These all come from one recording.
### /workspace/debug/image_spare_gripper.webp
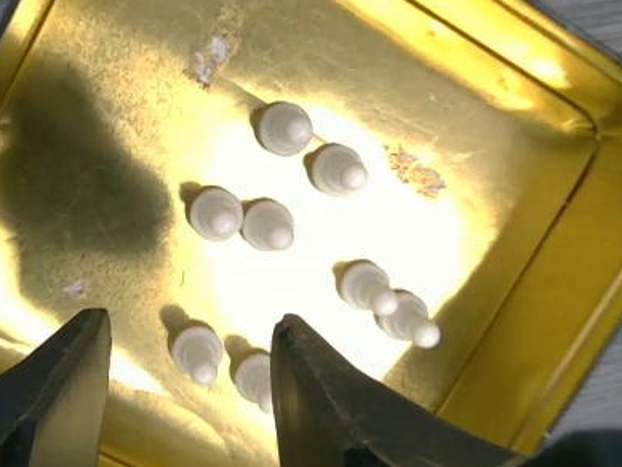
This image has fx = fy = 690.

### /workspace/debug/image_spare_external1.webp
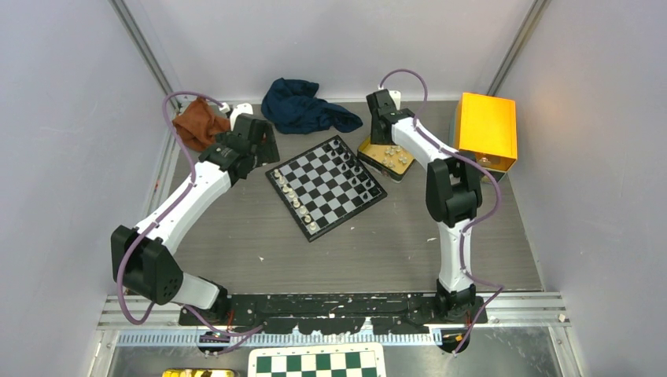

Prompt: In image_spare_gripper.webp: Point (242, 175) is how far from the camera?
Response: It's about 8 inches away.

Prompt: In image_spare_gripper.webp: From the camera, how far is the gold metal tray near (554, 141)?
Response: 9 inches.

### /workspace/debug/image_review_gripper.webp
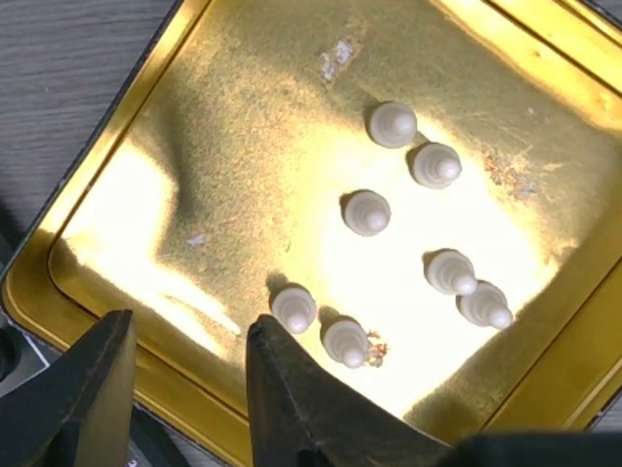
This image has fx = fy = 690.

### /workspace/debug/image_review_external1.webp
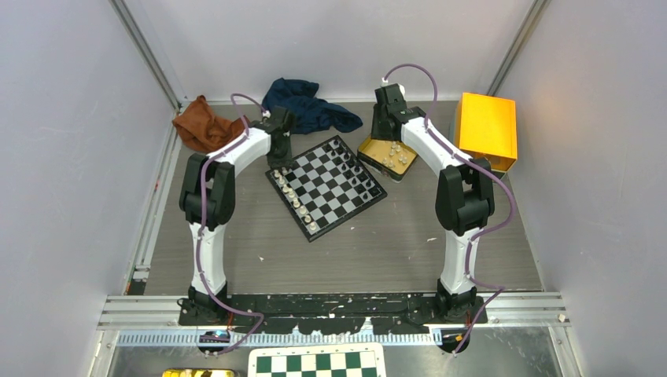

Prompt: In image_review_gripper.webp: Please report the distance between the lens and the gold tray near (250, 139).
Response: Roughly 10 inches.

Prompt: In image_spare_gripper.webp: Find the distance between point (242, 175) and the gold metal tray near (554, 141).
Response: Estimated: 4 inches.

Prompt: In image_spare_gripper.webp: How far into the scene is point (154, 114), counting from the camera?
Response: About 8 inches from the camera.

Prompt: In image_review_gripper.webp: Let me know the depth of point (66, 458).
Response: 3 inches from the camera.

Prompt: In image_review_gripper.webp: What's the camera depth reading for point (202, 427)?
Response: About 9 inches.

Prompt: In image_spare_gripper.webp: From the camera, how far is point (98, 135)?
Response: 8 inches.

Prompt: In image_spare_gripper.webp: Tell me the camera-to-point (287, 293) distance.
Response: Maybe 9 inches.

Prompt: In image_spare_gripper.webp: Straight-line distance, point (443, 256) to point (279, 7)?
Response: roughly 4 inches

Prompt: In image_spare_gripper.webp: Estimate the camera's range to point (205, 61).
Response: I'd estimate 8 inches.

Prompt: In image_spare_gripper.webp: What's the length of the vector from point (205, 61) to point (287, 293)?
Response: I'd say 3 inches.

